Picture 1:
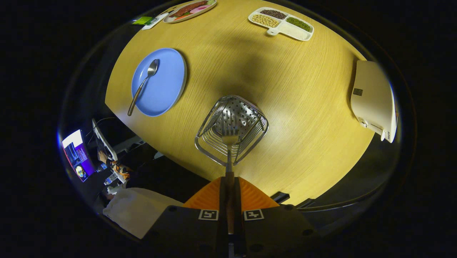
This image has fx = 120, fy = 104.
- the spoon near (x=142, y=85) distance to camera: 24.8 centimeters
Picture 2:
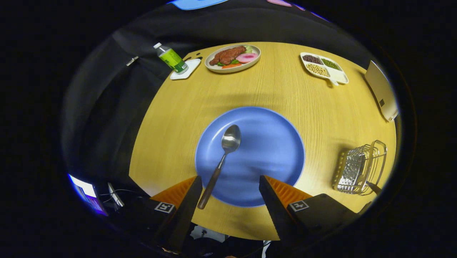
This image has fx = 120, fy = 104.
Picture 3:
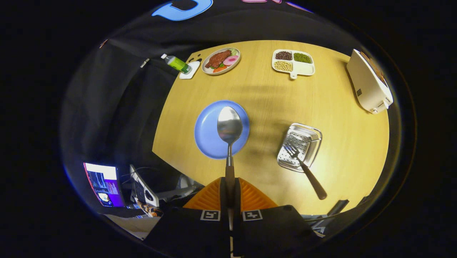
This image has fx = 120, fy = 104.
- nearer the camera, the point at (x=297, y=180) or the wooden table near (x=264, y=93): The point at (x=297, y=180)
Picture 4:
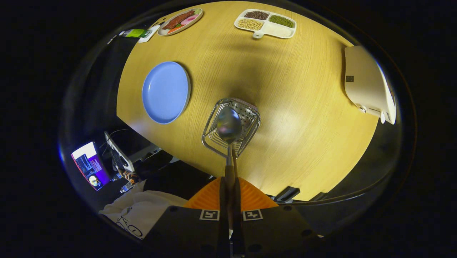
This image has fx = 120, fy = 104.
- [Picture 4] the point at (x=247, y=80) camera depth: 24.2 centimeters
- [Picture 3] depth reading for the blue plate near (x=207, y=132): 41.8 centimeters
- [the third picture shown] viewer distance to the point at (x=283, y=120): 31.7 centimeters
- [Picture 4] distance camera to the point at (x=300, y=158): 27.0 centimeters
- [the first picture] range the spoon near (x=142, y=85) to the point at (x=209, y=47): 23.1 centimeters
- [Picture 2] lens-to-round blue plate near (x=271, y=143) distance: 21.0 centimeters
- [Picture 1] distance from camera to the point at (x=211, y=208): 7.5 centimeters
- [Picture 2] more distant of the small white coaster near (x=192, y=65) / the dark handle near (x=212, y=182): The small white coaster
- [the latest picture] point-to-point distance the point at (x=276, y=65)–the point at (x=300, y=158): 27.6 centimeters
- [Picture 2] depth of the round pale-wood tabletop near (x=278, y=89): 25.1 centimeters
